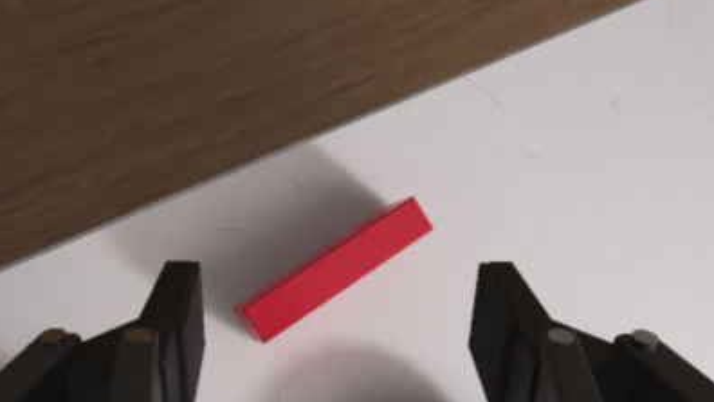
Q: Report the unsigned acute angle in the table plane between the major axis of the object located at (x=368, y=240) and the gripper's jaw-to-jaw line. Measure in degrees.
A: 33
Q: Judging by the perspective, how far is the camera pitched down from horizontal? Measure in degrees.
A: 72
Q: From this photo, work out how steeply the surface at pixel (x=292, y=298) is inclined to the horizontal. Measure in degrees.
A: 0
